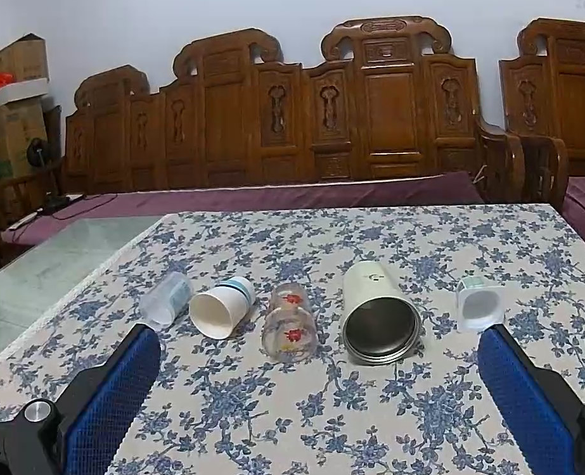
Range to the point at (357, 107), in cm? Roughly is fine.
about 147 centimetres
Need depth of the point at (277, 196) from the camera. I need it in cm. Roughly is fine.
about 145 centimetres
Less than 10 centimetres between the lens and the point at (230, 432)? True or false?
false
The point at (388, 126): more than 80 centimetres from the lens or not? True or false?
true
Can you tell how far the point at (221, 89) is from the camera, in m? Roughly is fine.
about 1.62 metres
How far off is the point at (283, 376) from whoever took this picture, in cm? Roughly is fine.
about 44 centimetres
